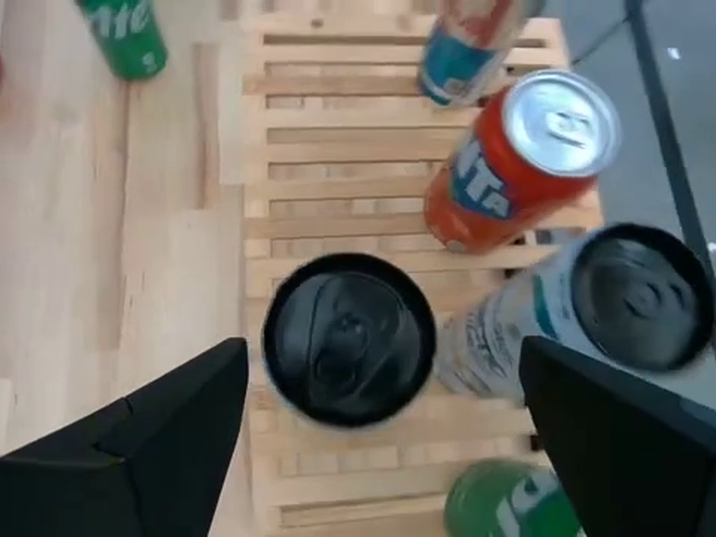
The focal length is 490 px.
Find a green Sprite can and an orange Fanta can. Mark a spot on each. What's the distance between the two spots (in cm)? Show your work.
Green Sprite can: pixel (124, 27), depth: about 44.3 cm
Orange Fanta can: pixel (537, 148), depth: about 21.8 cm
Offset across the image: about 33.5 cm
Depth offset = 44.3 - 21.8 = 22.5 cm
Total distance = sqrt(offset across the image^2 + depth offset^2) = sqrt(33.5^2 + 22.5^2) = 40.4 cm
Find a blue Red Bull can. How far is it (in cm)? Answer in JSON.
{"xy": [478, 24], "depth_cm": 27.8}
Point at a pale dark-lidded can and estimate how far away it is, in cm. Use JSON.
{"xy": [613, 297], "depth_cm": 16.6}
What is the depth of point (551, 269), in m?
0.178
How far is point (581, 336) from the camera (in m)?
0.163
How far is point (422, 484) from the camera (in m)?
0.289
